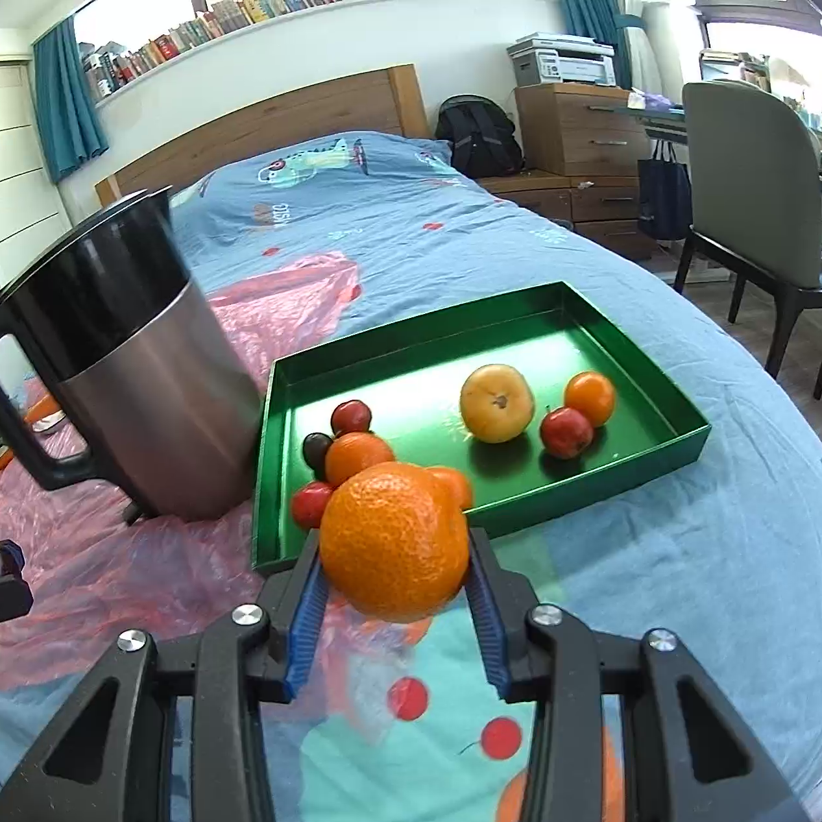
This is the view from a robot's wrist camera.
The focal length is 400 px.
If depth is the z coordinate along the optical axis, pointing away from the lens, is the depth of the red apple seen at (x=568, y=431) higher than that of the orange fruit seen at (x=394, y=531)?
yes
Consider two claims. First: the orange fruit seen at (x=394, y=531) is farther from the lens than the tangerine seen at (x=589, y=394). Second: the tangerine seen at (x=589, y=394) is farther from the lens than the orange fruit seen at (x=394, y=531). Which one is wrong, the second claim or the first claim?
the first claim
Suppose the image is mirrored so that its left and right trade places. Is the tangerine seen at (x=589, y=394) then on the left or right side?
left
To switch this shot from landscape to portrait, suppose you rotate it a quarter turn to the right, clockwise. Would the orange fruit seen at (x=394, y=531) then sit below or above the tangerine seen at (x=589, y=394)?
above
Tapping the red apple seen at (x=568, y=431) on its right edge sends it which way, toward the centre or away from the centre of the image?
toward the centre
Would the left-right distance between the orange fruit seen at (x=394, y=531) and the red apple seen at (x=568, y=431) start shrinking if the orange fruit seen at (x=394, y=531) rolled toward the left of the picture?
no
